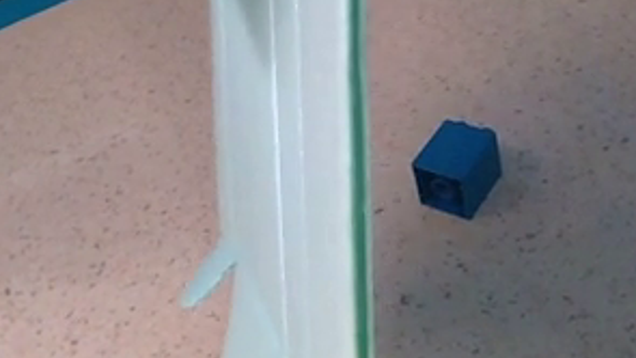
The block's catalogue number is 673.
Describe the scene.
A pale, whitish panel with a green edge runs from top to bottom through the middle of the view. To its right, a dark blue block lies on a pinkish, speckled surface. A bit of blue shows in the top left corner.
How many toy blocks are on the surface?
There is one toy block on the surface.
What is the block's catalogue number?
The block's catalogue number is 673.
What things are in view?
A block, a pale upright panel with a green edge, and a speckled surface.
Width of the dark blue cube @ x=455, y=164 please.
1.7 inches
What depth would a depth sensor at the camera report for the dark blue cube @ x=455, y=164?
17.4 inches
